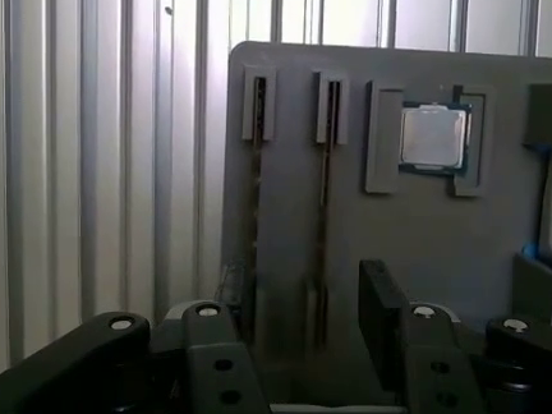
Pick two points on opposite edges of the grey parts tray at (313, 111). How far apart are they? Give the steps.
Physical size ≈ 16.9 cm
Edges: (223, 221), (534, 234)
Apparent size = √((534 - 223)² + (234 - 221)²) = 311 px
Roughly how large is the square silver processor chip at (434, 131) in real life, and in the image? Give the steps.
Physical size ≈ 3.4 cm
Edges: (432, 171), (436, 104)
Apparent size = √((436 - 432)² + (171 - 104)²) = 67 px
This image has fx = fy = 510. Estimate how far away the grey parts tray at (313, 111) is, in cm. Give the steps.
Distance = focal length · physical size / apparent size = 510 · 16.9 / 311 = 27.7 cm
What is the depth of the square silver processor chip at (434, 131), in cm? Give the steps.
Distance = focal length · physical size / apparent size = 510 · 3.4 / 67 = 25.9 cm
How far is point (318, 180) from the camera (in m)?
0.267
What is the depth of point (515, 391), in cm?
10.5
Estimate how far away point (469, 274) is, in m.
0.274
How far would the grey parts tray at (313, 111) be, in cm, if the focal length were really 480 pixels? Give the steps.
Distance = focal length · physical size / apparent size = 480 · 16.9 / 311 = 26.1 cm
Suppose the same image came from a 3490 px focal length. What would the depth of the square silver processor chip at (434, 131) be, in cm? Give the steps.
Distance = focal length · physical size / apparent size = 3490 · 3.4 / 67 = 177.1 cm
